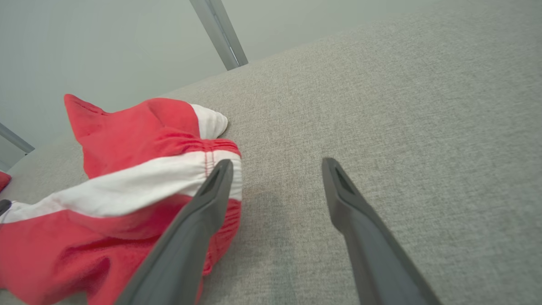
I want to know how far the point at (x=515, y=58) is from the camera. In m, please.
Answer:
0.166 m
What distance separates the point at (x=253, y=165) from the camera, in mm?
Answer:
179 mm
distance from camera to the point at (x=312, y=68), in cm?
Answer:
25.5 cm
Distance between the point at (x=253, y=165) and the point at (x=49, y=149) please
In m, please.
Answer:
0.478 m
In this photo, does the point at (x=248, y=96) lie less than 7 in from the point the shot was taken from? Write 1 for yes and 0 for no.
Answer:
0
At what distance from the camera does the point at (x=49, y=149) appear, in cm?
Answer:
41.7 cm
